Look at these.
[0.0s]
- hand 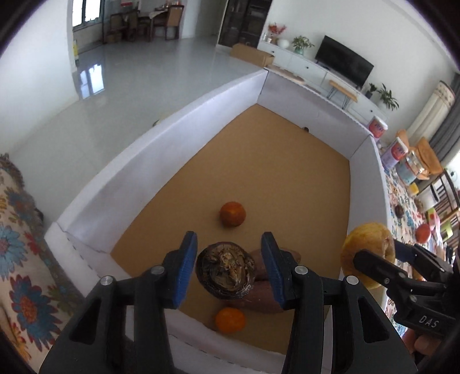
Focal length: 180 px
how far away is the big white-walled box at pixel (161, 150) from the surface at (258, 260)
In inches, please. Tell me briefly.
roughly 6.0 in
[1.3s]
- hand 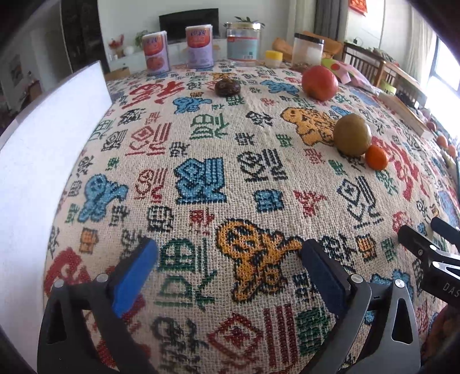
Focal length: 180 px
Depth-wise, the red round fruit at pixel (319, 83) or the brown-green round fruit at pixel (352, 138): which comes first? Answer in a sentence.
The brown-green round fruit sits closer.
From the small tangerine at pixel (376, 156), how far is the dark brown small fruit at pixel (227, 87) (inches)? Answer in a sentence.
I'd say 8.8 in.
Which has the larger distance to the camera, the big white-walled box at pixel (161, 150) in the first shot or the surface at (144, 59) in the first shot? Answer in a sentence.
My answer is the surface at (144, 59) in the first shot.
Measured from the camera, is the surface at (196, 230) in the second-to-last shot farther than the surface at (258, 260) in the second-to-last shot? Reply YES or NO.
YES
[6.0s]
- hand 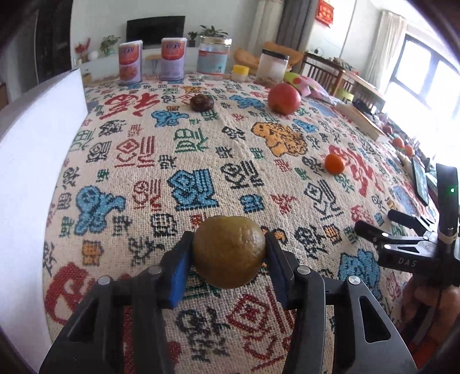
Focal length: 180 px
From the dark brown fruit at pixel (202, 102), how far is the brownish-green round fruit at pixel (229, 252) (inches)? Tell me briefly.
Approximately 9.8 in.
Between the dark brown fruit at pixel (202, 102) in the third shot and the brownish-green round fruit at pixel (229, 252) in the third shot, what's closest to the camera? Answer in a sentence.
The brownish-green round fruit is closer.
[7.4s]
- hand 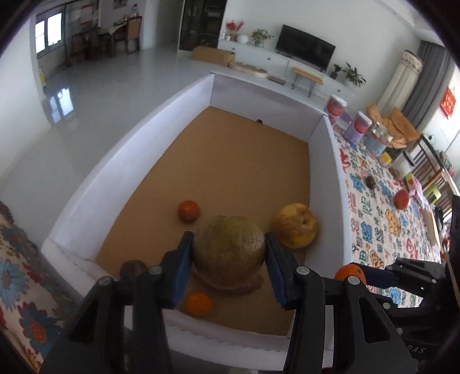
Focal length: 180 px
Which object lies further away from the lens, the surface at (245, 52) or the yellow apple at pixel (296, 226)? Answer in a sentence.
The surface at (245, 52) is farther.
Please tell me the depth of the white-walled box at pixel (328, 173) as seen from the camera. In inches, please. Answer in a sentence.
Its depth is about 10.6 in.
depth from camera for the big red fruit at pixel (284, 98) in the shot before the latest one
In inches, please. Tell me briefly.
Around 11.4 in.
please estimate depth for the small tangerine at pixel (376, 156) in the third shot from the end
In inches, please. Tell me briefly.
Maybe 5.7 in.
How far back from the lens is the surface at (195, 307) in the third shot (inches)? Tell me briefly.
Somewhere near 4.0 in.
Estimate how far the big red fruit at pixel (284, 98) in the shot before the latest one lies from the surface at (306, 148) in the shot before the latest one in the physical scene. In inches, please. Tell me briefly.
Roughly 4.4 in.
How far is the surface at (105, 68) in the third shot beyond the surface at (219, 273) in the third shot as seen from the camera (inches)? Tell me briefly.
Something like 62.4 in.
